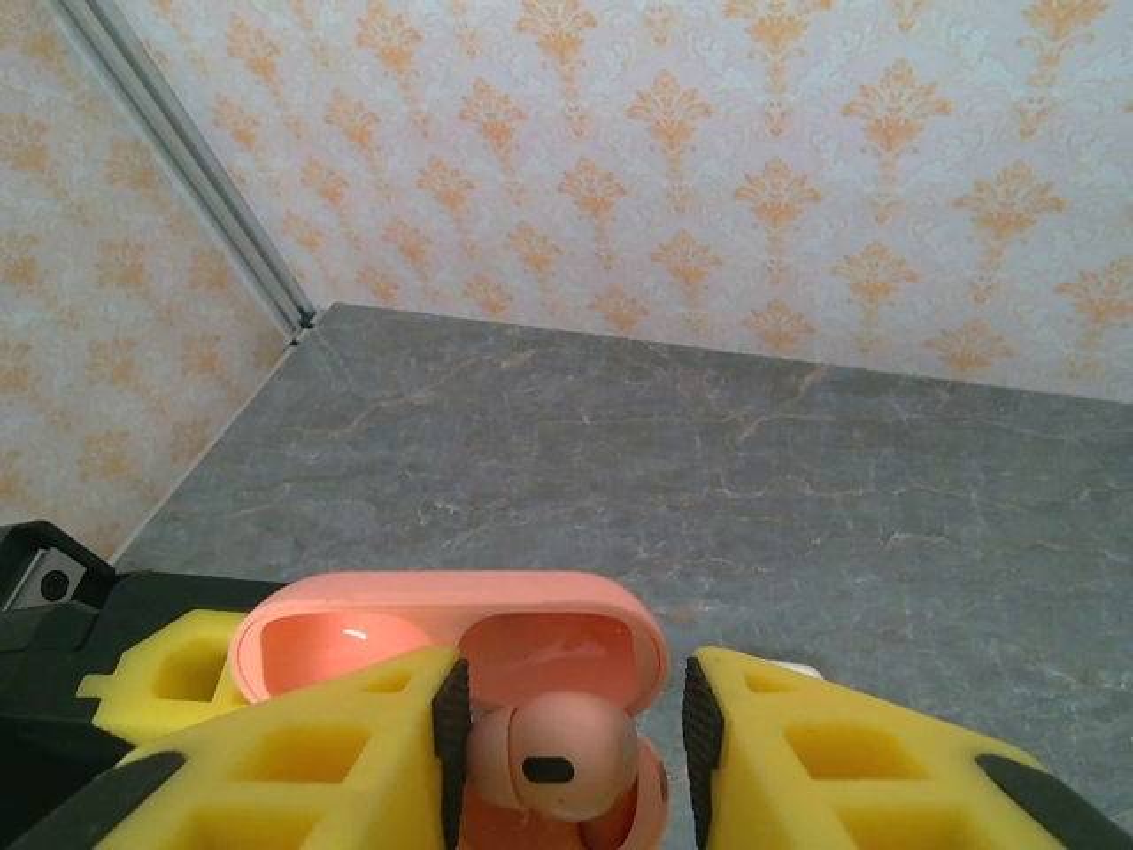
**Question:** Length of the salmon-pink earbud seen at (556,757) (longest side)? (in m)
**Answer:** The true length of the salmon-pink earbud seen at (556,757), not its pixel size, is 0.022m.

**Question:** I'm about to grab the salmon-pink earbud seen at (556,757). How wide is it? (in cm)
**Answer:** From the image, the width of the salmon-pink earbud seen at (556,757) is estimated at 1.4cm.

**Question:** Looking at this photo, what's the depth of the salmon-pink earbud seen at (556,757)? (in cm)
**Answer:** From the viewpoint of this photo, the salmon-pink earbud seen at (556,757) is 8.3cm away.

